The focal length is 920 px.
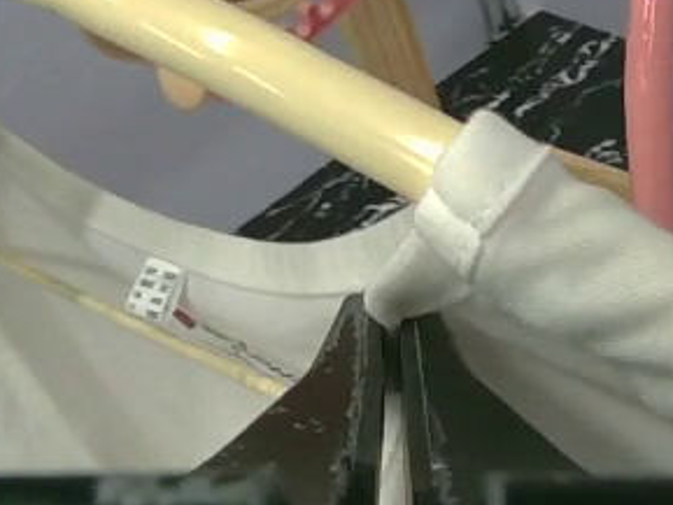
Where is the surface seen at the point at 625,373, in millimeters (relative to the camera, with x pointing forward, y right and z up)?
(106, 34, -14)

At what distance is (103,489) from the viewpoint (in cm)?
3.6

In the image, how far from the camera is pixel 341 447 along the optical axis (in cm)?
8.8

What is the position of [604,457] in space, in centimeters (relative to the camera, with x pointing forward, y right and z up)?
(12.0, 3.6, -2.7)

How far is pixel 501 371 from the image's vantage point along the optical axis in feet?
0.403

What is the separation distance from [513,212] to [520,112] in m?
0.796

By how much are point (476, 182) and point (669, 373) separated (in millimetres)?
30

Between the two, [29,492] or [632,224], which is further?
[632,224]

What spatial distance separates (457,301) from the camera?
119 mm

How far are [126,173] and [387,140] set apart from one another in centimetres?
79.3

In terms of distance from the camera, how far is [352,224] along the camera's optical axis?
83.4 centimetres

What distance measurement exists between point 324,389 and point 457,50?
0.920 meters

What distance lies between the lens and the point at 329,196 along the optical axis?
0.875 metres

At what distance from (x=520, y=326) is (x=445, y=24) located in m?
0.925

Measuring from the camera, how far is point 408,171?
10.5cm

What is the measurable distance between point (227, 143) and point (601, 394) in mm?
820

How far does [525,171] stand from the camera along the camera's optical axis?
0.097m

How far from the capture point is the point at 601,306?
98 millimetres

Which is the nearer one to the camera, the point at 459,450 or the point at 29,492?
the point at 29,492

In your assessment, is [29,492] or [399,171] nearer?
[29,492]

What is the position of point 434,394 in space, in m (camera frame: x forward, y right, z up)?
(0.101, 0.011, -0.016)
